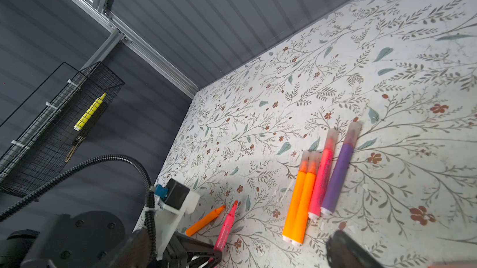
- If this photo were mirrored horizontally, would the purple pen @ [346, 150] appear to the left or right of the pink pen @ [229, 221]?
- left
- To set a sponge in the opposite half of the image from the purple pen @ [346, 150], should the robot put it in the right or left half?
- left
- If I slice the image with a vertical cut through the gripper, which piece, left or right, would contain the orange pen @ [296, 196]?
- right
